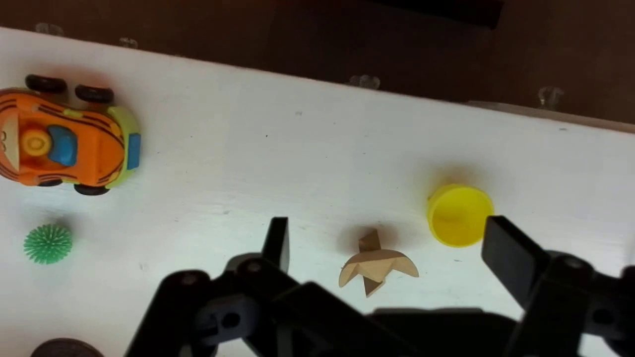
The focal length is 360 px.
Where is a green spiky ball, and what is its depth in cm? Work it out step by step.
Position in the image: (48, 244)
Edge pixels: (47, 224), (47, 264)
Span in the image = 264 - 224 = 40 px
Physical span: about 3.9 cm
Distance from the camera = focal length * physical span / span in the image = 360 * 3.9 / 40 = 35.1 cm
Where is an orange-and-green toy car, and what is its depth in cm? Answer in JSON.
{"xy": [84, 144], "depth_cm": 29.4}
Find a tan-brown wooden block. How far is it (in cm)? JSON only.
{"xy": [370, 242], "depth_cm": 35.7}
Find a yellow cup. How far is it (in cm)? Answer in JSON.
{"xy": [460, 215], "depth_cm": 34.4}
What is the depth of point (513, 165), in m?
0.349
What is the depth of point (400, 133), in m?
0.344
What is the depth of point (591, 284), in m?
0.105
